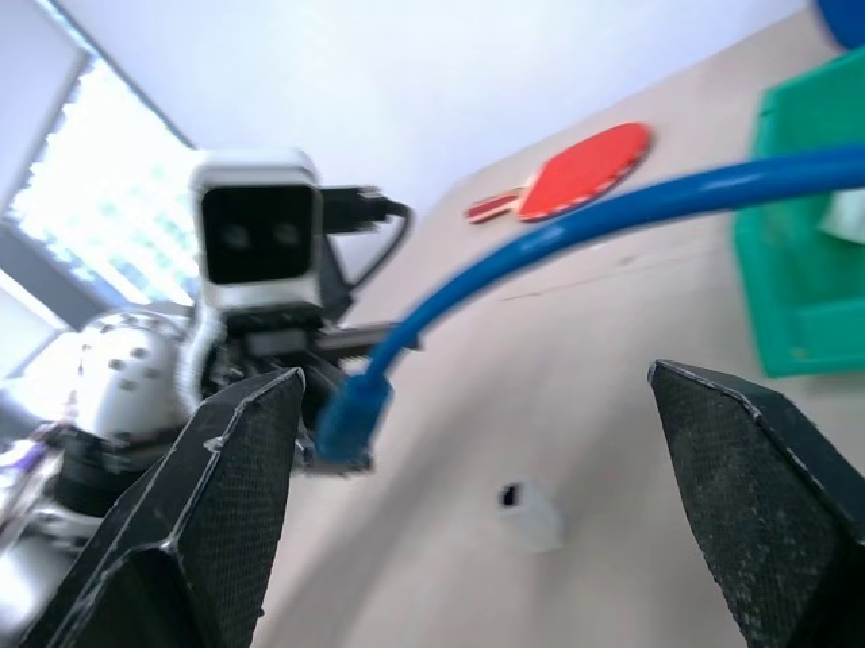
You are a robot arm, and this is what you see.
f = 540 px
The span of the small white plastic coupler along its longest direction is 1.4 inches.
